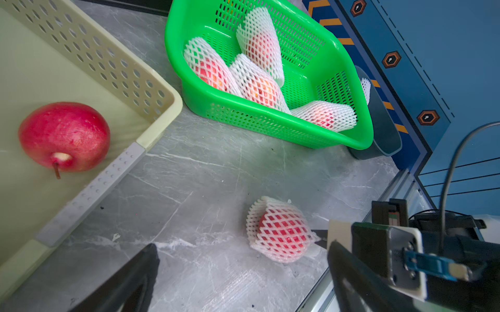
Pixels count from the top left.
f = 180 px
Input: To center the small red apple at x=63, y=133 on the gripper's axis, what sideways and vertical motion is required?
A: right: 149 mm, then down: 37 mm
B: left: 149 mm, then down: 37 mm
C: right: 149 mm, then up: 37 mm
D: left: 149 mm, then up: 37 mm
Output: D
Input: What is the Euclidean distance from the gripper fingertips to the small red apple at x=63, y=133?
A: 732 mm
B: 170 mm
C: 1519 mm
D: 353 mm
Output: B
